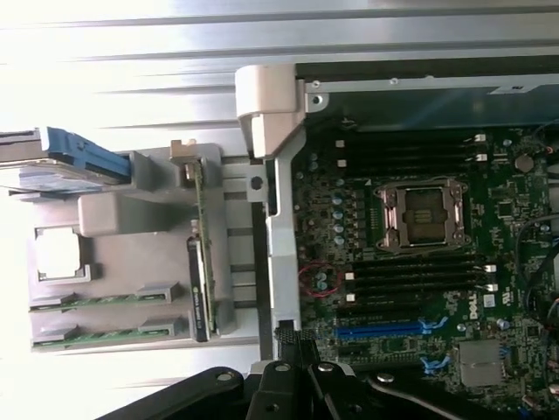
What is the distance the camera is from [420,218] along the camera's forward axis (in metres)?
0.363

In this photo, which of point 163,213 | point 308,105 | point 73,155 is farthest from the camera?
point 163,213

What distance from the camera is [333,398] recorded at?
9.0cm

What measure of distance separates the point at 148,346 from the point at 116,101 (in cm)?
27.3

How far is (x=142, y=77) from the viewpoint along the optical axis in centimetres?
38.1

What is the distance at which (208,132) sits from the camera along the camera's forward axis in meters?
0.381

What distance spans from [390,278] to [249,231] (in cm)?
15.9

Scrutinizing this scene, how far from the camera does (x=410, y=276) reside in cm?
36.2

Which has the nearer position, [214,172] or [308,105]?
[308,105]

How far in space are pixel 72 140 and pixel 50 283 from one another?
0.196 metres

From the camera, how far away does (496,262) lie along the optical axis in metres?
0.367

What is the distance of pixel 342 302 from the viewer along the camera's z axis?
36.1 cm

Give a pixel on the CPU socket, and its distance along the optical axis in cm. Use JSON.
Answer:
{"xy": [423, 215], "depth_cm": 36.3}

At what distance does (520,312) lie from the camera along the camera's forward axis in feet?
1.205

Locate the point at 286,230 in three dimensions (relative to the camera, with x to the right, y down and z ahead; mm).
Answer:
(5, 11, 224)

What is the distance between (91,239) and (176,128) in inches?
5.94

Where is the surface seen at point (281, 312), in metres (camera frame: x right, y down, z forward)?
(0.002, 0.061, 0.211)
